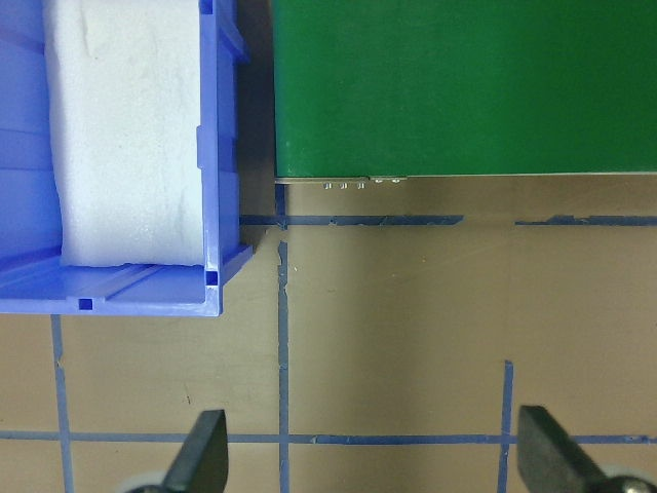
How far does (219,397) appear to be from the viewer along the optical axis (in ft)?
1.678

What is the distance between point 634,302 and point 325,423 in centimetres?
35.0

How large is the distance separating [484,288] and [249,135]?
285 millimetres

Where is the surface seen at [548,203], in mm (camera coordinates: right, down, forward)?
(220, -45, 482)

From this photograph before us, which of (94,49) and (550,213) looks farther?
(550,213)

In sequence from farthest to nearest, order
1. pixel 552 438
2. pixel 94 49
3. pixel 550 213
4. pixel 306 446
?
pixel 306 446 → pixel 550 213 → pixel 94 49 → pixel 552 438

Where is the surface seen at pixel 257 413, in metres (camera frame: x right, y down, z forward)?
(-0.080, 0.178, 0.514)

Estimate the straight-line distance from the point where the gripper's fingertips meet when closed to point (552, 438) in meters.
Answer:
0.059

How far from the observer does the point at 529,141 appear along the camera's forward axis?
0.402 m

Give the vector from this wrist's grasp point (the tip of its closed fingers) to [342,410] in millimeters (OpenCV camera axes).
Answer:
(-1, 117, 353)

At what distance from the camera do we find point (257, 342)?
0.503m

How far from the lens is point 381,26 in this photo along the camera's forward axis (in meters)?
0.390

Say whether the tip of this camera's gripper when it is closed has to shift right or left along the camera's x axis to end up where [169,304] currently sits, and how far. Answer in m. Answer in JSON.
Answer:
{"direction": "left", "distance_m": 0.133}

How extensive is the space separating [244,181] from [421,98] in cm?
19.0

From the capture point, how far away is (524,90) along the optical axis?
39.7 cm

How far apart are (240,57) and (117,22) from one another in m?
0.114

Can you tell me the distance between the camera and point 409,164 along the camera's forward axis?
404 mm

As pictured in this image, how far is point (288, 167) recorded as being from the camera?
40.5 centimetres

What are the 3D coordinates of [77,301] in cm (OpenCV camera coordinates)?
(-18.9, 4.0, 35.4)

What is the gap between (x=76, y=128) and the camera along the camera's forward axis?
44.1 cm

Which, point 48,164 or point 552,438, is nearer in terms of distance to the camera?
point 552,438

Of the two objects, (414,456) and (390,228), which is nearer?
(390,228)

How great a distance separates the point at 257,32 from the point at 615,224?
406 millimetres

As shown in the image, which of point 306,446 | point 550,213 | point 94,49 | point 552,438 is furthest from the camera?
point 306,446

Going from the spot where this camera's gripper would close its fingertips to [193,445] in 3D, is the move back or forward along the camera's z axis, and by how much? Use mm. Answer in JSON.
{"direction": "back", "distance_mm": 37}

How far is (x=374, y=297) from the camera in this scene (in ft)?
1.625

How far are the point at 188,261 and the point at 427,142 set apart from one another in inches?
9.78
